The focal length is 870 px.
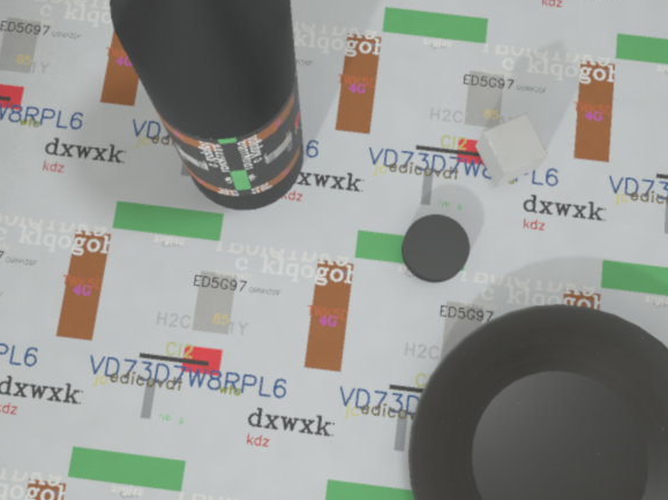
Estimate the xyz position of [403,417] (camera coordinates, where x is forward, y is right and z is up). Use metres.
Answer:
(0.610, 0.049, -0.118)

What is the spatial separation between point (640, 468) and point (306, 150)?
329mm

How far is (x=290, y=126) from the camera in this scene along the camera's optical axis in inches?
21.09

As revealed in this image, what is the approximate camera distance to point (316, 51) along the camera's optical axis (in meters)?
0.67

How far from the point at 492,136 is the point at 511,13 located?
0.398 ft

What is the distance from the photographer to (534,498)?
0.59 meters

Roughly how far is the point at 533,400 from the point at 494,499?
0.07 m

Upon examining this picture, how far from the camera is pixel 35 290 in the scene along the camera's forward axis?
62.8 cm

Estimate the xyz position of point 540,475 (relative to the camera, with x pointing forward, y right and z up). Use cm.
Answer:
(59.8, 14.3, -15.6)

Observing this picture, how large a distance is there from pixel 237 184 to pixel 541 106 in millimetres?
246

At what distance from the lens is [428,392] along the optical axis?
595 mm

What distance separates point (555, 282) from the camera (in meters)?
0.63

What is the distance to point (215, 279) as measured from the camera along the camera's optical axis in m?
0.63

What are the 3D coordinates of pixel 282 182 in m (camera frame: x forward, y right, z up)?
(0.613, -0.037, 0.048)

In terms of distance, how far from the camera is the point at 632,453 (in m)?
0.60

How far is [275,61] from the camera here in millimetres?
435
